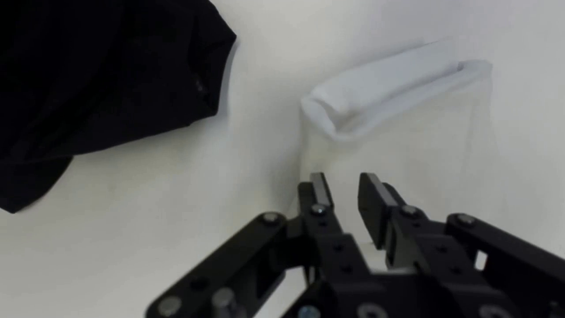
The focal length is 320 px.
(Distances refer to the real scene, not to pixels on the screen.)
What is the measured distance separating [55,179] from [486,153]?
16.86 inches

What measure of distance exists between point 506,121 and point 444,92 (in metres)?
0.065

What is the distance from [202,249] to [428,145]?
24.5 cm

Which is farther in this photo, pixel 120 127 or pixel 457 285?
pixel 120 127

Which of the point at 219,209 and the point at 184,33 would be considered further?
the point at 219,209

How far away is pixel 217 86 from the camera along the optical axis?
0.918ft

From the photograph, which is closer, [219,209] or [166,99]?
[166,99]

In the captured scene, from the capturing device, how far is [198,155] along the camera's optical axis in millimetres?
323

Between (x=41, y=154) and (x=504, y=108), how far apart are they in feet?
1.190

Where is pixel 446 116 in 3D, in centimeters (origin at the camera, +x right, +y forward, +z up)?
(13.6, 27.2, 3.7)

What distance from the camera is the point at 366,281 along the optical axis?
0.081 metres

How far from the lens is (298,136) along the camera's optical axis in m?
0.303

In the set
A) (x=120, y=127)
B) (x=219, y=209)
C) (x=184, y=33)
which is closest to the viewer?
(x=120, y=127)

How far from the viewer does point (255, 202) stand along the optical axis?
0.321 m

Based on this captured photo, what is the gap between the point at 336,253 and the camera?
92 millimetres

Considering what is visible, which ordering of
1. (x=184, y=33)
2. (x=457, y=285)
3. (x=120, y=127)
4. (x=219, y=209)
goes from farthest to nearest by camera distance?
1. (x=219, y=209)
2. (x=184, y=33)
3. (x=120, y=127)
4. (x=457, y=285)

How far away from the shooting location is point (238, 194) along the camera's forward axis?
12.72 inches

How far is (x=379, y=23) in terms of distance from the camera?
0.272 metres

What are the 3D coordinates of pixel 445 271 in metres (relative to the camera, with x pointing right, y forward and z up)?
(0.042, 0.085, -0.029)

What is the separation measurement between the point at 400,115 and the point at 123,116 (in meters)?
0.216

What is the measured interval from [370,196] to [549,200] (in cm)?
23.7

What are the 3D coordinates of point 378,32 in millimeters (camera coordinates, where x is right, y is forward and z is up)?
(80, 274, 108)

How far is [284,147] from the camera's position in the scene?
306 millimetres
